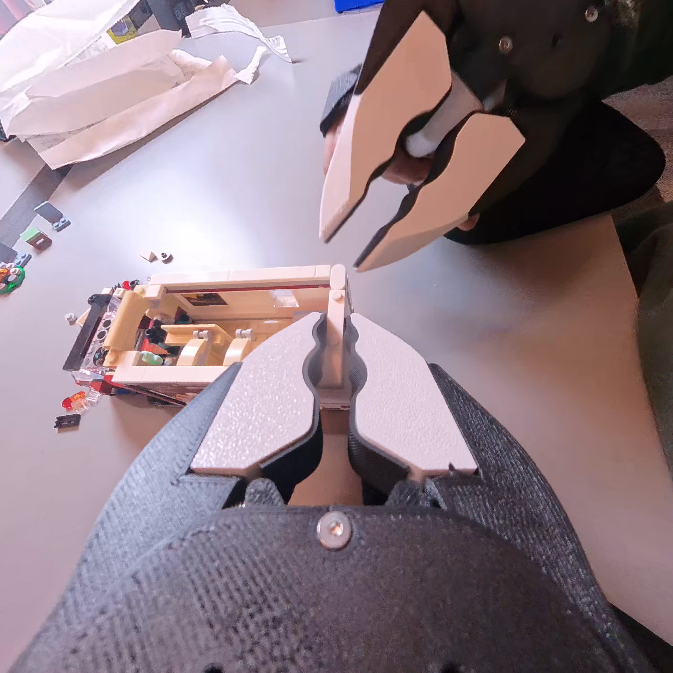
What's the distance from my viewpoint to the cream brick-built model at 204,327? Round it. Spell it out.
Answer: six inches
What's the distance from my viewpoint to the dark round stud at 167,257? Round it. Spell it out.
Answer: ten inches
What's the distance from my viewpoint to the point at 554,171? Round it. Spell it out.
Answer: nine inches
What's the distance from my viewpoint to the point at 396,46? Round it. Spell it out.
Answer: four inches
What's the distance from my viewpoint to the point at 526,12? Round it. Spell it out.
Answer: four inches
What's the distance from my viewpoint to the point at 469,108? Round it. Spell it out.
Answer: five inches
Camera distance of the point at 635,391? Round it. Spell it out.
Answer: six inches
